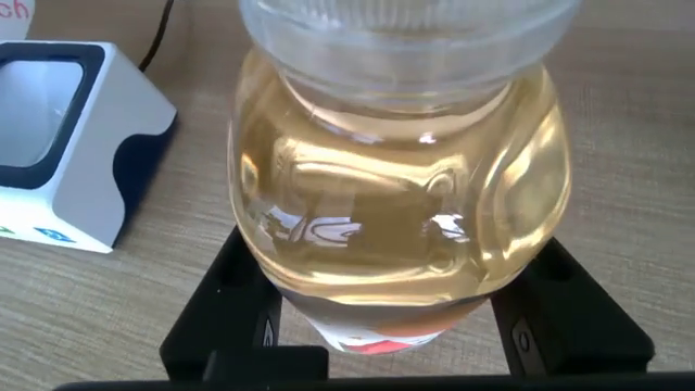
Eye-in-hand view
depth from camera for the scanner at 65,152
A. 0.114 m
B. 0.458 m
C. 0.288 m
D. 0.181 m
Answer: D
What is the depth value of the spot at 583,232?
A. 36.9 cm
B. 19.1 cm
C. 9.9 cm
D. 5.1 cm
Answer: B
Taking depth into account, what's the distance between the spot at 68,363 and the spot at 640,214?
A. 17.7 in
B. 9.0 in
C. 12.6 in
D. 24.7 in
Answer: C
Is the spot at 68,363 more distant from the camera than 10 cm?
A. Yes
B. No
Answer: A
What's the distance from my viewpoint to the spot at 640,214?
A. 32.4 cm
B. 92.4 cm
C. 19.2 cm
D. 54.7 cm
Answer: C
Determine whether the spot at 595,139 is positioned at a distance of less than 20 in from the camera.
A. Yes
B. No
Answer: A
